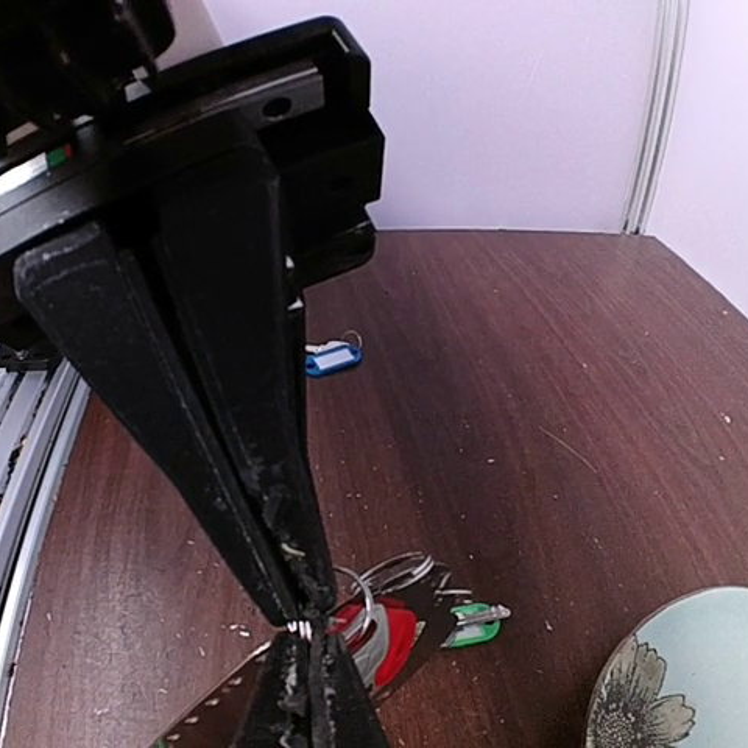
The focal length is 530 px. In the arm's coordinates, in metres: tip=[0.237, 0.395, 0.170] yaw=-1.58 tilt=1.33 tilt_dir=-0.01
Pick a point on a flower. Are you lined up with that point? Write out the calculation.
Flower: pixel (631, 717)
Spot straight below the gripper: (309, 654)
Offset right in the picture ≈ 0.155 m
Offset up in the picture ≈ 0.001 m
Picture right, in the arm's axes = (cos(yaw), sin(yaw)) = (cos(-1.58), sin(-1.58)) = (-0.009, -1.000)
Picture up, in the arm's axes = (-sin(yaw), cos(yaw)) = (1.000, -0.009)
Move = offset right · picture right + offset up · picture up = 0.155 · (-0.009, -1.000) + 0.001 · (1.000, -0.009) = (0.000, -0.155) m
Target = tip + move = (0.237, 0.395) + (0.000, -0.155) = (0.237, 0.240) m
Length of the move = √(0.000² + (-0.155)²) = 0.155 m
Lined up (within 0.02 m)? 0.155 ≥ 0.02, so no
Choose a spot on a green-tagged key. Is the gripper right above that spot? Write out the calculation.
Green-tagged key: pixel (479, 622)
Spot straight below the gripper: (309, 654)
Offset right in the picture ≈ 0.087 m
Offset up in the picture ≈ 0.073 m
Picture right, in the arm's axes = (cos(yaw), sin(yaw)) = (cos(-1.58), sin(-1.58)) = (-0.009, -1.000)
Picture up, in the arm's axes = (-sin(yaw), cos(yaw)) = (1.000, -0.009)
Move = offset right · picture right + offset up · picture up = 0.087 · (-0.009, -1.000) + 0.073 · (1.000, -0.009) = (0.072, -0.088) m
Target = tip + move = (0.237, 0.395) + (0.072, -0.088) = (0.309, 0.307) m
Length of the move = √(0.072² + (-0.088)²) = 0.114 m
Lined up (within 0.02 m)? 0.114 ≥ 0.02, so no
